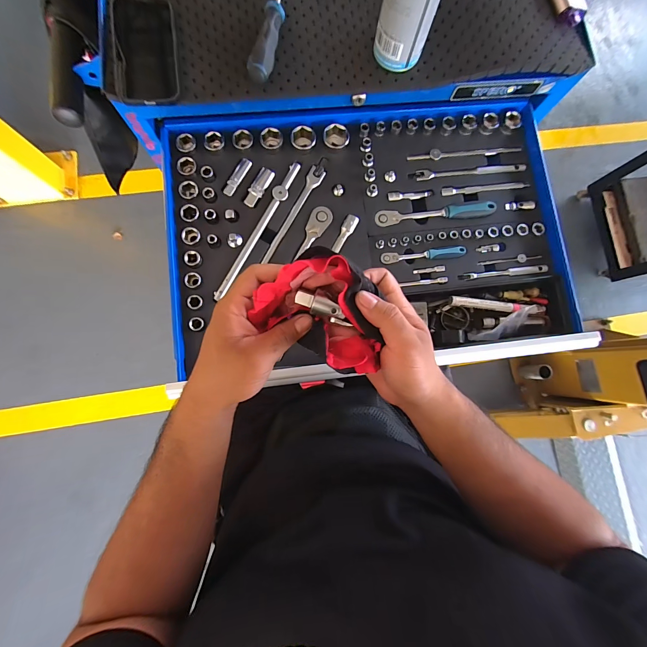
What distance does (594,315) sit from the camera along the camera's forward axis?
59.80 inches

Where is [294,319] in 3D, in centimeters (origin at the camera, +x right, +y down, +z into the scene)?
(-2.5, -0.4, 27.9)

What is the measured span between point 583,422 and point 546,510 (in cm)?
118.9

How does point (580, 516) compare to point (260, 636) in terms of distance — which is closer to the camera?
point (260, 636)

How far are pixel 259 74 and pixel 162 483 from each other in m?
0.48

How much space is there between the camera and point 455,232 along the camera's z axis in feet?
1.59

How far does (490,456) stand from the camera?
0.957 feet

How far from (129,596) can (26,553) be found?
1.70 m

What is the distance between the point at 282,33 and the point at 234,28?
0.07m

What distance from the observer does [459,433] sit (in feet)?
0.95

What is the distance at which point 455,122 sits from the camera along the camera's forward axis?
1.690 ft

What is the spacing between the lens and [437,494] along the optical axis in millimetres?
308

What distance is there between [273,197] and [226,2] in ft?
0.91

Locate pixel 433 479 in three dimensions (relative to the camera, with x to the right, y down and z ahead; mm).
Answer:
(117, 166, 338)

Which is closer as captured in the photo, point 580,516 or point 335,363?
point 335,363

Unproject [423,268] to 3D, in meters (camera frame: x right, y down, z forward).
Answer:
(0.155, -0.084, 0.486)

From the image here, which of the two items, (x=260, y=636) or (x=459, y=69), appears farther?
(x=459, y=69)

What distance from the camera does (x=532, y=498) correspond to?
29.2cm

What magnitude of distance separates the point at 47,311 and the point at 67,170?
2.210ft

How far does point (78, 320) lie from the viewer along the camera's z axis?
1.58 metres

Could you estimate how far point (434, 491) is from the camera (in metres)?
0.31

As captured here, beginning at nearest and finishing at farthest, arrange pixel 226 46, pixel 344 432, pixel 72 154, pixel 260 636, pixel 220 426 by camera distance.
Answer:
pixel 260 636 < pixel 220 426 < pixel 344 432 < pixel 226 46 < pixel 72 154

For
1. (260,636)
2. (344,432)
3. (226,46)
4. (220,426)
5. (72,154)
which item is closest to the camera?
(260,636)
